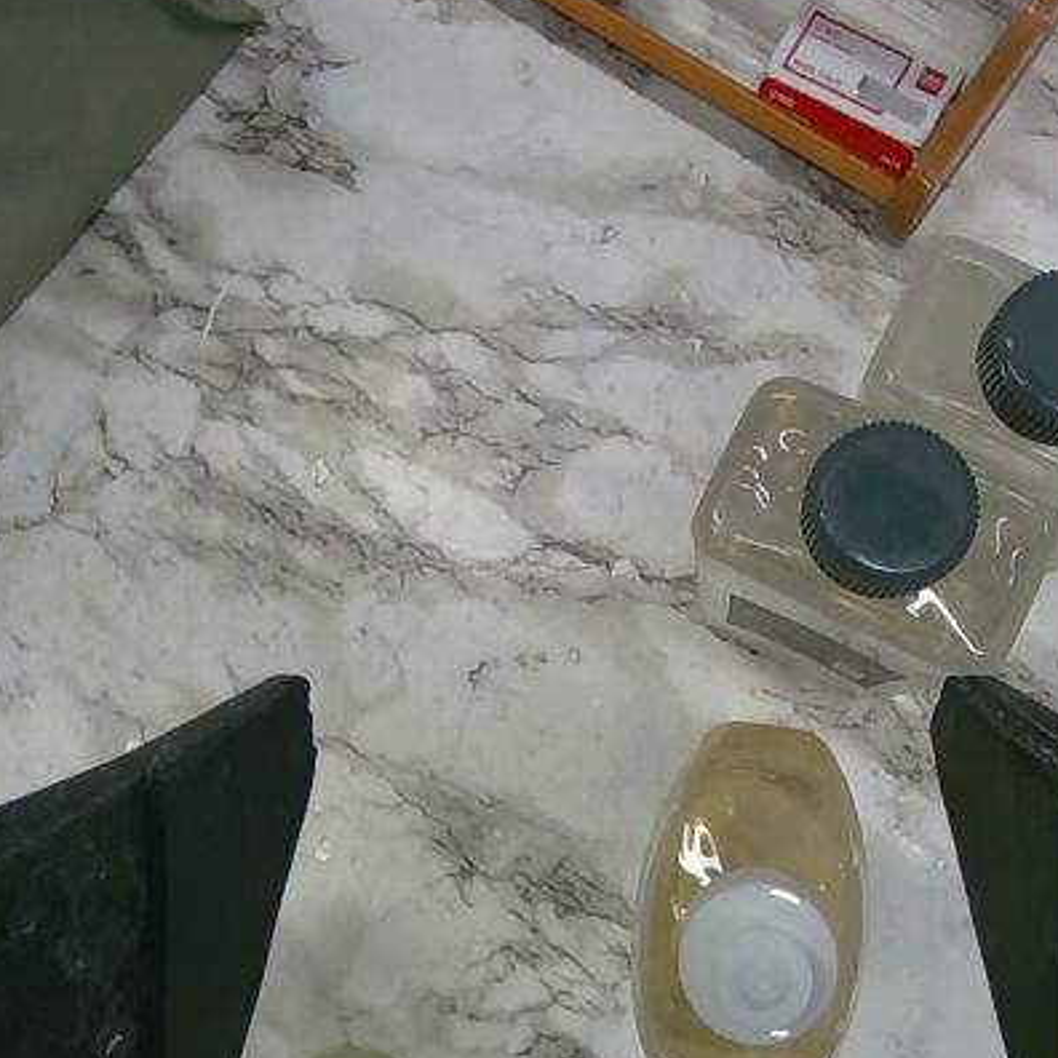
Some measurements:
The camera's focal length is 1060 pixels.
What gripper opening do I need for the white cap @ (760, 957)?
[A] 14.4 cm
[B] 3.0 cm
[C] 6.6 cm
B
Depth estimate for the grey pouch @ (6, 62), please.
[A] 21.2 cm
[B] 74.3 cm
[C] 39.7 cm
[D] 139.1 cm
C
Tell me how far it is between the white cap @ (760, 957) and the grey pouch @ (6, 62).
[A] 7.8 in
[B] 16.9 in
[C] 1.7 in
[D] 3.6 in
B
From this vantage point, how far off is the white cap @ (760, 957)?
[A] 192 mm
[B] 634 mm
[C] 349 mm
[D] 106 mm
A
